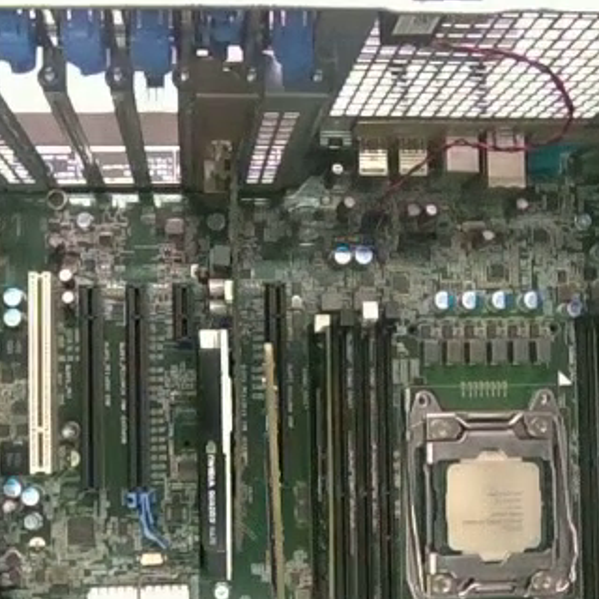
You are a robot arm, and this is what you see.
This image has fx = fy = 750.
[request] Can you tell how far the black card is from the camera? Round it. Use a full sentence.
[reply] The camera's distance to the black card comes out to 10 inches.
[request] Would the processor go between two walls 1 inch apart?
[reply] No.
